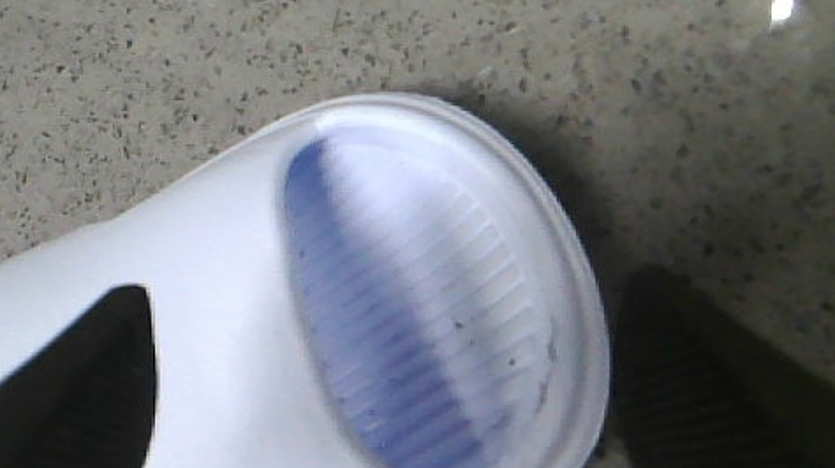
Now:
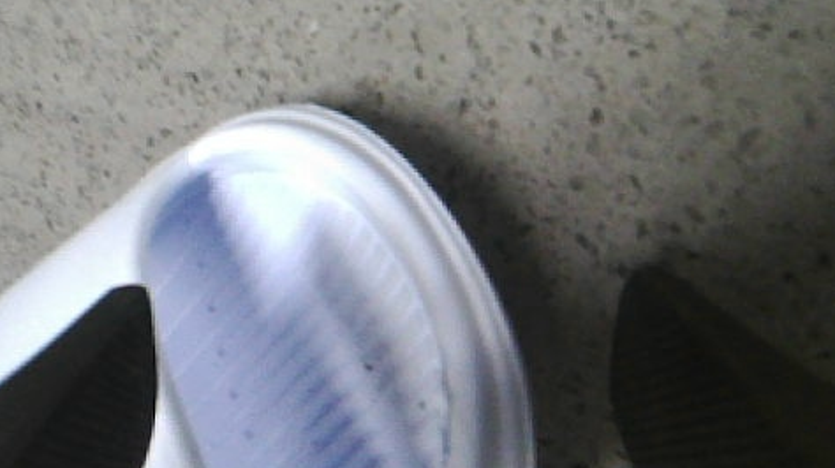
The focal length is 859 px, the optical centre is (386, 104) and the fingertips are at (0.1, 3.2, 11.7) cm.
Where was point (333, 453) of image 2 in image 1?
[411, 390]
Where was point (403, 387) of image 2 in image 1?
[492, 345]
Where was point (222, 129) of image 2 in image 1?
[345, 103]
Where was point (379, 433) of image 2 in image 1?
[461, 379]
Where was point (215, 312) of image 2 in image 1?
[306, 257]
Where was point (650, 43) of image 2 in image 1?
[740, 100]
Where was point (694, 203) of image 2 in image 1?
[757, 236]
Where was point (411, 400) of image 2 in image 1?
[500, 356]
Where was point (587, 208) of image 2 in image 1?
[661, 224]
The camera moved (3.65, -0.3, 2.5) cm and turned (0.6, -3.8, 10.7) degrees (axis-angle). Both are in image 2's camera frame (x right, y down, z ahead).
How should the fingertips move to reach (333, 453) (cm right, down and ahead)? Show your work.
Same point in image 1: (411, 390)
Lens distortion: small
Without the rotation = (411, 390) rotated by (-0.6, 3.8, -10.7) degrees = (522, 387)
Shift in x = 522 - 333 = 189 px
Pixels from centre = 522 - 386 = 136 px
Depth = (focal length * move right - pixels from centre * move ahead) / shift = (859 * 3.65 - 136 * 2.5) / 189 = (3135.35 - 340) / 189 = 2795.35 / 189 = 14.8 cm
Right of the camera = (x - centre x) * depth / focal length = (333 - 386) * 14.8 / 859 = -0.9 cm
Down from the camera = (y - centre y) * depth / focal length = (453 - 104) * 14.8 / 859 = 6.0 cm
From the fingertips = (right, down, depth) - fingertips = (-0.9, 6.0, 14.8) - (0.1, 3.2, 11.7) = (-1.0, 2.8, 3.1) cm
Between the fingers? no
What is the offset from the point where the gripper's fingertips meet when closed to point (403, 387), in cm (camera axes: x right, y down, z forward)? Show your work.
Same point in image 1: (492, 345)
Lens distortion: small
Without the rotation = (492, 345) rotated by (-0.6, 3.8, -10.7) degrees = (595, 328)
Shift in x = 595 - 403 = 192 px
Pixels from centre = 595 - 386 = 209 px
Depth = (focal length * move right - pixels from centre * move ahead) / shift = (859 * 3.65 - 209 * 2.5) / 192 = (3135.35 - 522.5) / 192 = 2612.85 / 192 = 13.6 cm
Right of the camera = (x - centre x) * depth / focal length = (403 - 386) * 13.6 / 859 = 0.3 cm
Down from the camera = (y - centre y) * depth / focal length = (387 - 104) * 13.6 / 859 = 4.5 cm
From the fingertips = (right, down, depth) - fingertips = (0.3, 4.5, 13.6) - (0.1, 3.2, 11.7) = (0.2, 1.3, 1.9) cm
Between the fingers? no
